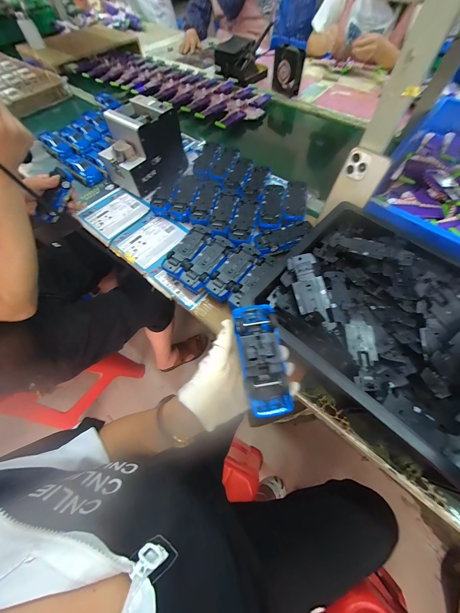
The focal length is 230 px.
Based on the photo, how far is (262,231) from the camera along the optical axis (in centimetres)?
48.8

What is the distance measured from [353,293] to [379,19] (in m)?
1.314

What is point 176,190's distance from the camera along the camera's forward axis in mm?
549

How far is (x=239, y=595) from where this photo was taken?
20.4 cm

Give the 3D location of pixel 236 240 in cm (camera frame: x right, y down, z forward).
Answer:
(1.4, -14.1, 48.1)

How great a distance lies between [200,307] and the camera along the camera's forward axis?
452 mm

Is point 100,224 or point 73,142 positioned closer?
point 100,224

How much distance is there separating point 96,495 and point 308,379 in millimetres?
317

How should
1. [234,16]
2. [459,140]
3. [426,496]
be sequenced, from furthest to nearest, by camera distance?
[234,16] > [459,140] > [426,496]

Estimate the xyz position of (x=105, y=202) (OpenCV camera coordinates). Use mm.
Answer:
(-337, -282, 610)

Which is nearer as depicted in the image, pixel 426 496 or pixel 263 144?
pixel 426 496

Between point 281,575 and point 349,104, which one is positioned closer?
point 281,575

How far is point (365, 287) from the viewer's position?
36.5 centimetres

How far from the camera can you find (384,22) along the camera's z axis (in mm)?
910

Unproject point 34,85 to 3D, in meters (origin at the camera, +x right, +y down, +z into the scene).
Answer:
(-0.759, -0.859, 0.876)

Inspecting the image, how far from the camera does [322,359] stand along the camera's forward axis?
318 millimetres

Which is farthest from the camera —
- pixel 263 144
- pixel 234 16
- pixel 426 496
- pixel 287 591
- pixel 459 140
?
pixel 234 16

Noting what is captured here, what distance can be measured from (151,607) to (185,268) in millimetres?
408

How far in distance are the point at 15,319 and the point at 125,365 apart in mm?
564

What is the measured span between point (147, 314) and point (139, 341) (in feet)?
1.732

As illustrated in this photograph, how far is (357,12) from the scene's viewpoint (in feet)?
3.142

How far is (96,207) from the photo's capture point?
1.984 feet

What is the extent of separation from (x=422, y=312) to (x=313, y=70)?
123.2 centimetres
